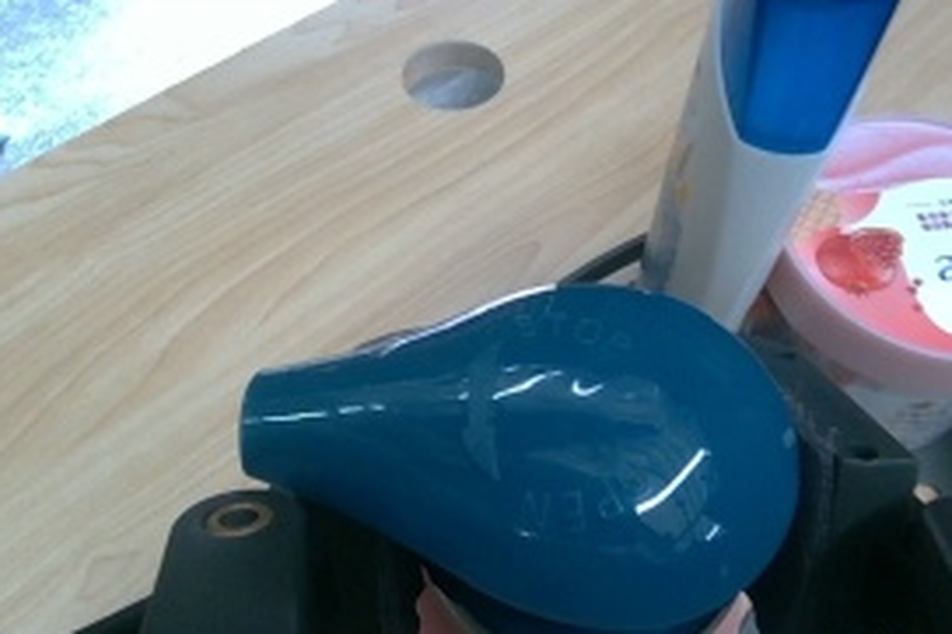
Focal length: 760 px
Q: Determine whether the glossy blue teardrop cap at <554, 439> is narrower than 60 mm. True or false?
A: true
Q: Tell me how far into the scene the pink Dove jar at <936, 278> sits, measured from the camera. Report lengths in millimetres.
A: about 221 mm
Q: depth of the glossy blue teardrop cap at <554, 439>
Report lengths in millimetres.
A: about 73 mm
